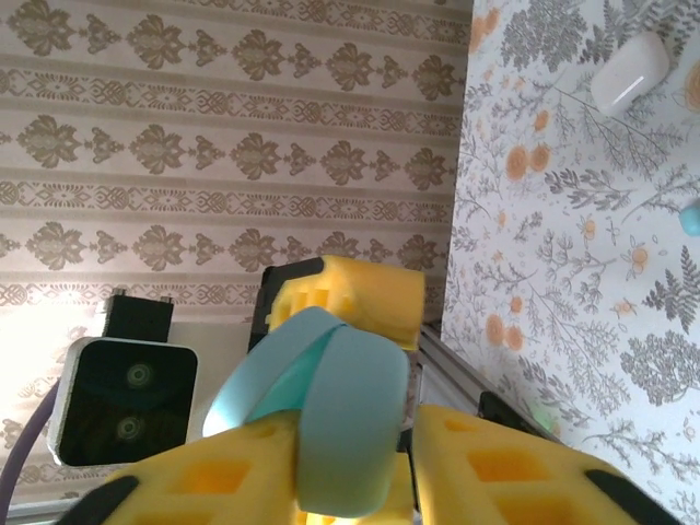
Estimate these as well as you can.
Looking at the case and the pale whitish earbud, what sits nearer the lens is the case.
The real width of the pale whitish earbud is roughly 4.0 cm.
